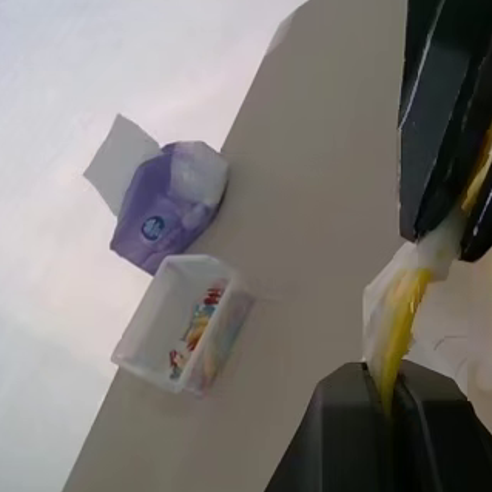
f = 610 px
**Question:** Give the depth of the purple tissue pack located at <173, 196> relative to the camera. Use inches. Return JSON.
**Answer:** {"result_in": 24.4}

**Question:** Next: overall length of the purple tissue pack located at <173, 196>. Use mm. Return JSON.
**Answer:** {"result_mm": 147}

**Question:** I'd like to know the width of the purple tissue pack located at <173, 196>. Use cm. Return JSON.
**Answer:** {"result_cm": 9.2}

